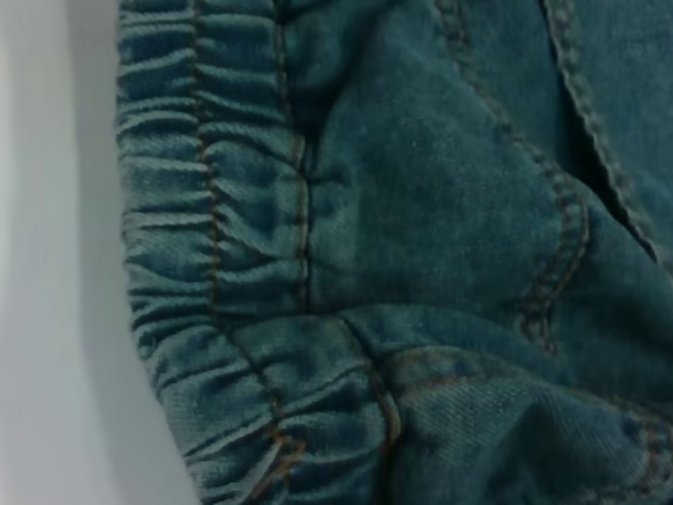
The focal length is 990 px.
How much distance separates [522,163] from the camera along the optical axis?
233 millimetres

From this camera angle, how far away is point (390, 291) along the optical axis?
21.8 centimetres

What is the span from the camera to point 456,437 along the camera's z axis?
0.679 feet

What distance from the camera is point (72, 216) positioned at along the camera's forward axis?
0.660 ft

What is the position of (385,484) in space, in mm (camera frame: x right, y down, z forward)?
(10, 48, 206)

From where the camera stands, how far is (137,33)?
0.686ft

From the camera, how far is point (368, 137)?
0.221m

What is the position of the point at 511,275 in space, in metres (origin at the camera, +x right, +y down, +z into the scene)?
(0.040, 0.005, 0.232)

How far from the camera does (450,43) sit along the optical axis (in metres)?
0.254

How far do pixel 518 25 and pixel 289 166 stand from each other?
0.306 feet

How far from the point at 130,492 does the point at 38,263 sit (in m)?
0.050

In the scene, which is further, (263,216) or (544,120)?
(544,120)

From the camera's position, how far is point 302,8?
225 mm

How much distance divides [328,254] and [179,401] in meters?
0.046

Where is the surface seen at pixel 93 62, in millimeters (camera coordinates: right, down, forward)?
(-52, -41, 210)

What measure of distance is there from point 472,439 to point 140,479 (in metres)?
0.069

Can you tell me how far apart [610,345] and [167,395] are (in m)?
0.121

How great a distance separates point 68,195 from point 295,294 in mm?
53

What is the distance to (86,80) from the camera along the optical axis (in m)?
0.209

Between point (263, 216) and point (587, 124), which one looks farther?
point (587, 124)

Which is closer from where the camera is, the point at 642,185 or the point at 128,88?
the point at 128,88
